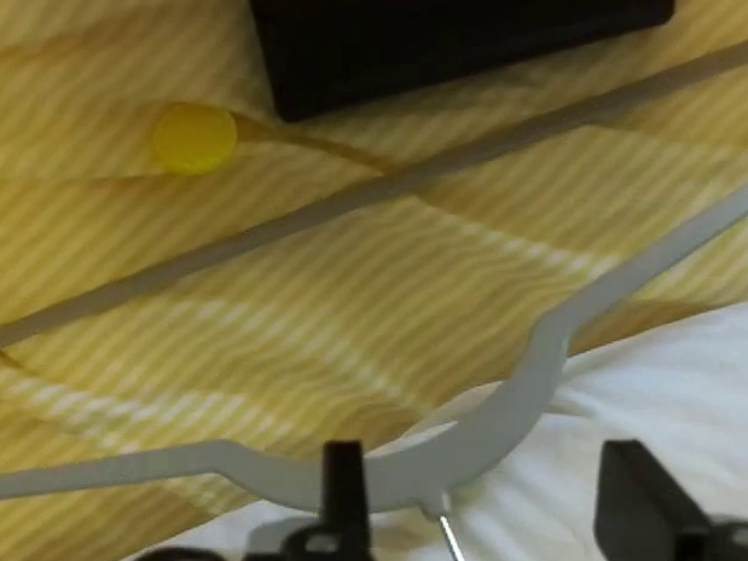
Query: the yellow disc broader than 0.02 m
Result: yes
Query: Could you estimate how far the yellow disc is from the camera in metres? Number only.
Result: 0.334
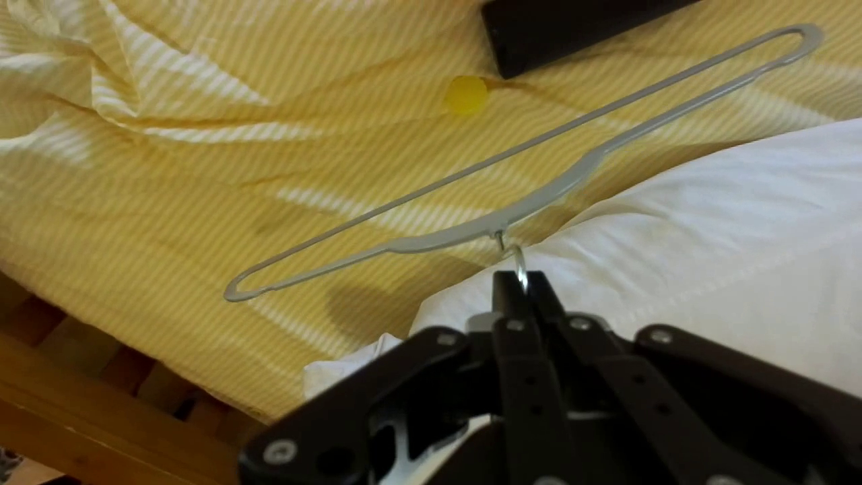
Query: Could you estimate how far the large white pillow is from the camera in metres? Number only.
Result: 0.331
